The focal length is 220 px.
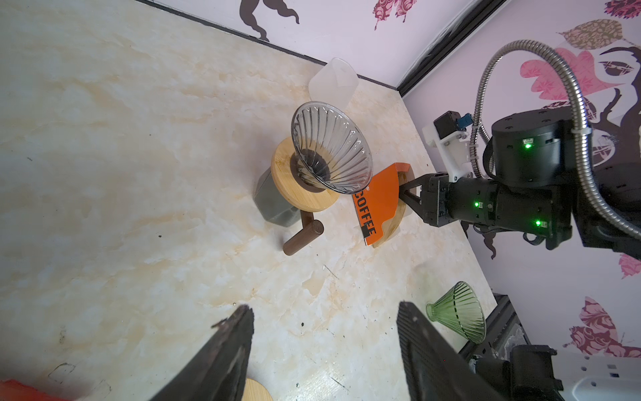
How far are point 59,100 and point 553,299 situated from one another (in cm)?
104.7

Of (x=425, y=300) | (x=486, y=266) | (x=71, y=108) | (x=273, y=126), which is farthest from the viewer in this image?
(x=486, y=266)

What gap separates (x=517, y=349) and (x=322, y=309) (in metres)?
0.367

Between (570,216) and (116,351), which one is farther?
(570,216)

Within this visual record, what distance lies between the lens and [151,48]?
351mm

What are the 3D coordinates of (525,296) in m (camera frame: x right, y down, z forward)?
(0.576, 0.285, 0.637)

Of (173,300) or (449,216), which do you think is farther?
(449,216)

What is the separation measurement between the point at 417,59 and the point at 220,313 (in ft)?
2.978

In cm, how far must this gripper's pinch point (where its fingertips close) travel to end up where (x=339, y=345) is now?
29.0

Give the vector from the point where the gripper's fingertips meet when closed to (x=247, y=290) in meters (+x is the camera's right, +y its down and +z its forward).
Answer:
(-0.101, 0.072, 0.199)

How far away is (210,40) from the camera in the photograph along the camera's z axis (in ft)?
1.393

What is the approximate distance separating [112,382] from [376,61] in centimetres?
85.5

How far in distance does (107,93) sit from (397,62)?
78.1 centimetres

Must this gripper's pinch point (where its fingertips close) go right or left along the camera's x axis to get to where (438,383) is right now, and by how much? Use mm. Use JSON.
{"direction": "right", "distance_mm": 34}

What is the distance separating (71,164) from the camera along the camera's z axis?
0.246 meters

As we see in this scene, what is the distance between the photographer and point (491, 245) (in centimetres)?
69.4

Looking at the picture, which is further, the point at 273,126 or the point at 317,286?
the point at 273,126

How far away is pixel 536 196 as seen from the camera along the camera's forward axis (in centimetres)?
23.9

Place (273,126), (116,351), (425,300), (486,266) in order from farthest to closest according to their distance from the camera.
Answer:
(486,266)
(425,300)
(273,126)
(116,351)

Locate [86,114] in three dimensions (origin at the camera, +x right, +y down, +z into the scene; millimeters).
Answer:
(-290, -87, 272)

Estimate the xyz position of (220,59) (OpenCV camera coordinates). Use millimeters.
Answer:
(-195, -230, 420)

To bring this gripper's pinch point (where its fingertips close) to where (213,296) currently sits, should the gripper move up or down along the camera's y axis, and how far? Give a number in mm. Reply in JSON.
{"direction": "down", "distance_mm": 69}

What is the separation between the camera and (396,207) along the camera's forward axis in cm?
39.1

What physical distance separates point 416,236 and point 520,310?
0.425 metres

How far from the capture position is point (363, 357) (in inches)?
13.63

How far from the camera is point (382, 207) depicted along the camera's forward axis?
414 millimetres

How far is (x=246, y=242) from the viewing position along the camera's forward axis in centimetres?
31.7
